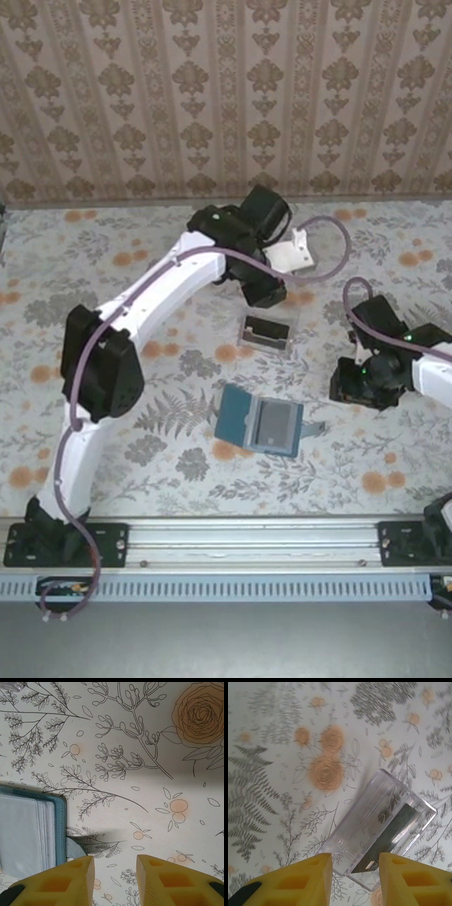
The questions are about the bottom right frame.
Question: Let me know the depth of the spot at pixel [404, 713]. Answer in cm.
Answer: The camera is 20.4 cm from the spot at pixel [404, 713].

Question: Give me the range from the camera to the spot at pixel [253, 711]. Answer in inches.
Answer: About 9.6 in from the camera.

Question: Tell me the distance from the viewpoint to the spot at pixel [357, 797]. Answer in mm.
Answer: Around 220 mm.

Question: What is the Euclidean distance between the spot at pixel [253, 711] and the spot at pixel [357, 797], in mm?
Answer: Estimated: 177 mm.

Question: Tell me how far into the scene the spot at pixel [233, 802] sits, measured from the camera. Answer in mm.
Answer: Roughly 257 mm from the viewpoint.

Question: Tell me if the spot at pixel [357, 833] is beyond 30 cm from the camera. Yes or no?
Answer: no

